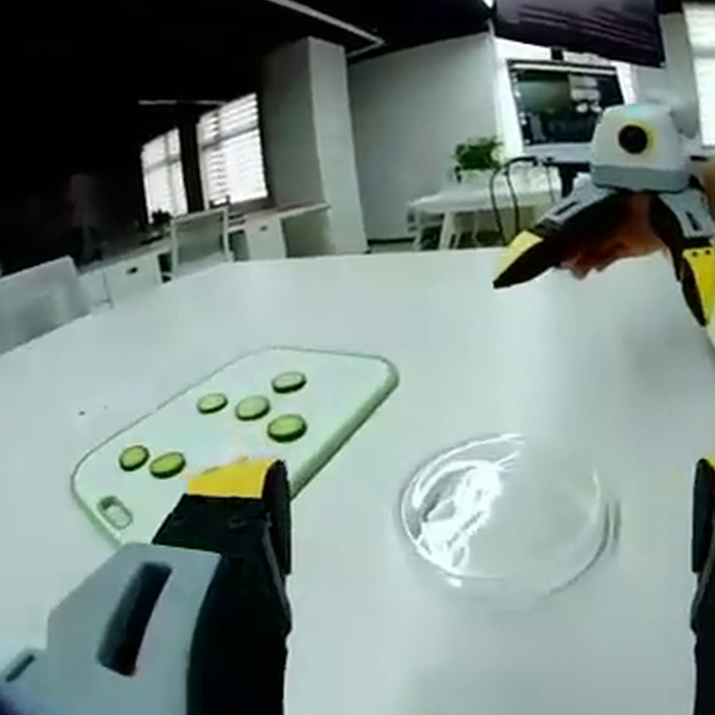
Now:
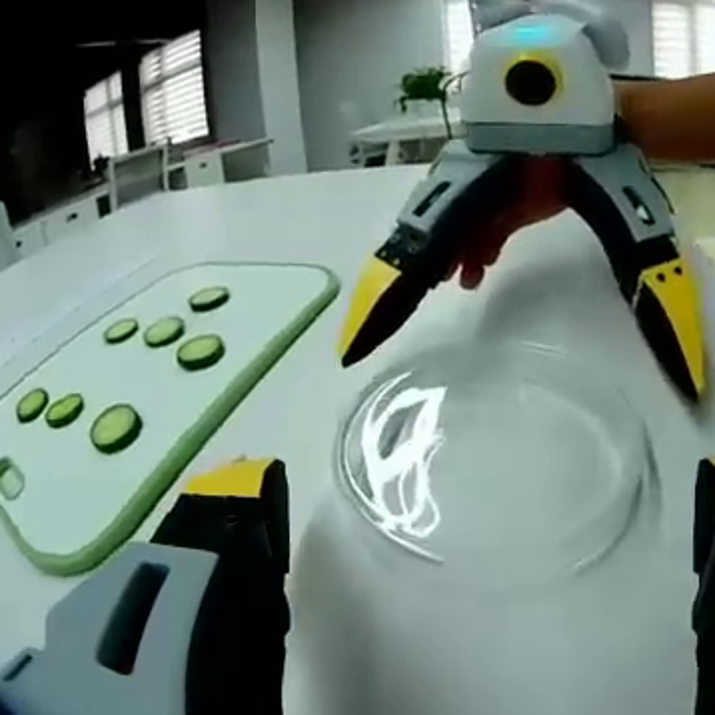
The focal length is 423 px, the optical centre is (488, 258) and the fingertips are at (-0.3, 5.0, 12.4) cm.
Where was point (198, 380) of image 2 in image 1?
[287, 451]
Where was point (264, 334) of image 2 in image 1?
[338, 416]
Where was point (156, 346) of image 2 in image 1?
[246, 419]
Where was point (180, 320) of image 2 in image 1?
[266, 399]
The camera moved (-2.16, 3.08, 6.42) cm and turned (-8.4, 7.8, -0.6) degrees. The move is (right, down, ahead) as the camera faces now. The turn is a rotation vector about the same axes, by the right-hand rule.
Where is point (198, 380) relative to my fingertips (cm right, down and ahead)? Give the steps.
Match in image 1: (287, 451)
Lens distortion: too large to triangulate
Estimated depth ≈ 17.3 cm
Right of the camera ≈ -14.9 cm
Down from the camera ≈ 6.2 cm
From the fingertips = (right, down, depth) − fingertips = (-14.9, 6.2, 17.3) − (-0.3, 5.0, 12.4) = (-14.6, 1.2, 4.9) cm
Between the fingers? no
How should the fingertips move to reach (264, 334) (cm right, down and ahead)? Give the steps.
Match in image 1: (338, 416)
Lens distortion: too large to triangulate
Estimated depth ≈ 21.5 cm
Right of the camera ≈ -12.8 cm
Down from the camera ≈ 4.3 cm
From the fingertips = (right, down, depth) − fingertips = (-12.8, 4.3, 21.5) − (-0.3, 5.0, 12.4) = (-12.5, -0.7, 9.1) cm
Between the fingers? no
